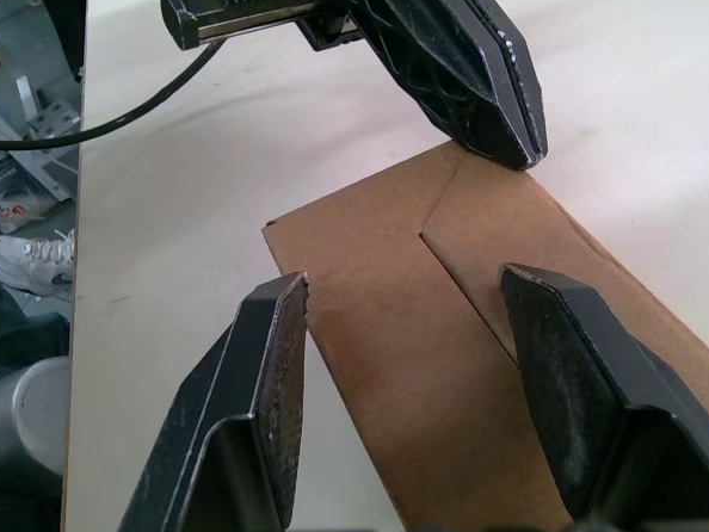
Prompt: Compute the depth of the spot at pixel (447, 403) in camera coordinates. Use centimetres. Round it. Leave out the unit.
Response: 9

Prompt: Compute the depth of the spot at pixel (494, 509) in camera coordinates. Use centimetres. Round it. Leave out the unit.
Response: 8

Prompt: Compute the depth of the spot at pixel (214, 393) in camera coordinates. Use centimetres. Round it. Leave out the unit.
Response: 6

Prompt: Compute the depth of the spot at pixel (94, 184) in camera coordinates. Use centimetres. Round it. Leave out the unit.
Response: 24

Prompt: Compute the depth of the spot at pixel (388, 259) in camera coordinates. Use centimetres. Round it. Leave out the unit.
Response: 11

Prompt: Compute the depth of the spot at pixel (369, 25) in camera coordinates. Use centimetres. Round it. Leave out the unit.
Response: 13

